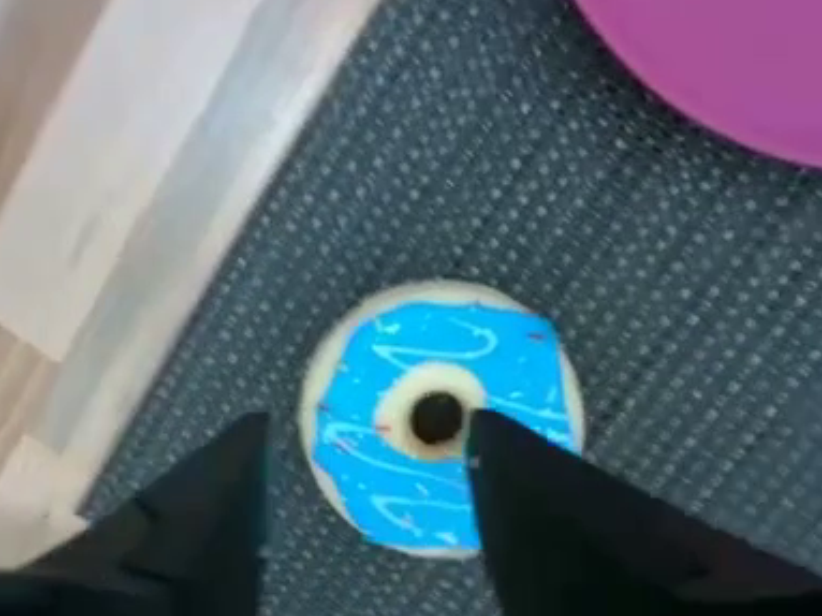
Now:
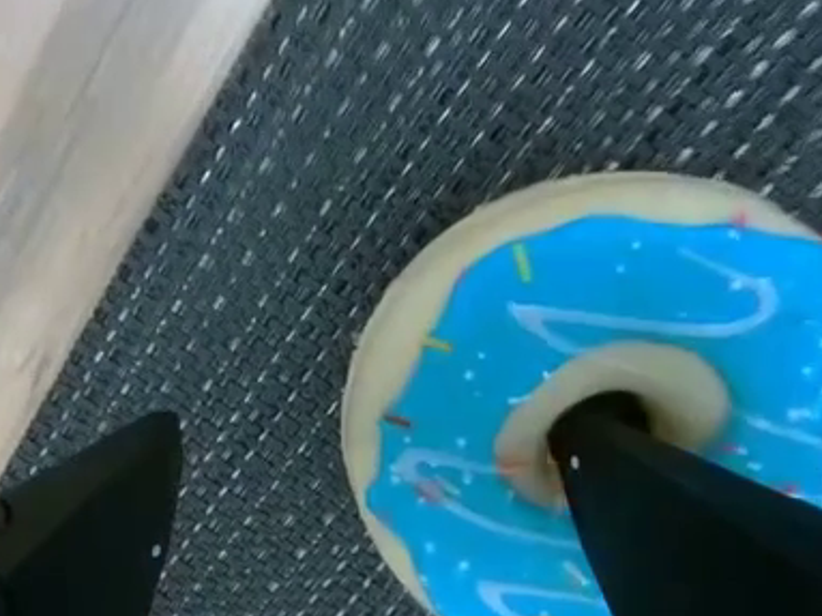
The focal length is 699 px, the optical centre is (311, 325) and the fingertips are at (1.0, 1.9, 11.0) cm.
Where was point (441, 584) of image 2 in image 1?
[351, 500]
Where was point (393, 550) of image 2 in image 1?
[326, 481]
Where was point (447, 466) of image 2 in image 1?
[350, 431]
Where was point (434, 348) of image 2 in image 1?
[340, 369]
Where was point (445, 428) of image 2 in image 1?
[347, 410]
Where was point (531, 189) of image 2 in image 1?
[391, 290]
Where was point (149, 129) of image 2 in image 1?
[195, 264]
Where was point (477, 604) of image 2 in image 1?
[371, 509]
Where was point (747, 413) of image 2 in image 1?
[492, 395]
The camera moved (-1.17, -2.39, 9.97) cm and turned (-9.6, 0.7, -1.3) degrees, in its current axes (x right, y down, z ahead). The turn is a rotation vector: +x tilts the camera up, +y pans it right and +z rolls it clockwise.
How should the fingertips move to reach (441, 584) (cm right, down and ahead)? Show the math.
In image 1: (351, 500)
Lens distortion: small
Corrected for the turn = (351, 500) rotated by (9.6, -0.7, 1.3) degrees = (339, 380)
Parallax in y = 380 - 584 = -204 px
Pixels from centre = 380 - 325 = 55 px
Depth = (focal length × move down - pixels from centre × move ahead) / parallax = (699 × (-2.39) - 55 × 9.97) / (-204) = (-1670.61 - 548.35) / (-204) = -2218.96 / (-204) = 10.9 cm
Right of the camera = (x - centre x) × depth / focal length = (441 - 311) × 10.9 / 699 = 2.0 cm
Down from the camera = (y - centre y) × depth / focal length = (584 - 325) × 10.9 / 699 = 4.0 cm
From the fingertips = (right, down, depth) - fingertips = (2.0, 4.0, 10.9) - (1.0, 1.9, 11.0) = (1.0, 2.1, -0.1) cm
Between the fingers? no
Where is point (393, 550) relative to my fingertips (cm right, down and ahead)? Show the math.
In image 1: (326, 481)
Lens distortion: small
Corrected for the turn = (326, 481) rotated by (9.6, -0.7, 1.3) degrees = (315, 362)
Parallax in y = 362 - 550 = -188 px
Pixels from centre = 362 - 325 = 37 px
Depth = (focal length × move down - pixels from centre × move ahead) / parallax = (699 × (-2.39) - 37 × 9.97) / (-188) = (-1670.61 - 368.89) / (-188) = -2039.5 / (-188) = 10.8 cm
Right of the camera = (x - centre x) × depth / focal length = (393 - 311) × 10.8 / 699 = 1.3 cm
Down from the camera = (y - centre y) × depth / focal length = (550 - 325) × 10.8 / 699 = 3.5 cm
From the fingertips = (right, down, depth) - fingertips = (1.3, 3.5, 10.8) - (1.0, 1.9, 11.0) = (0.3, 1.6, -0.2) cm
Between the fingers? maybe
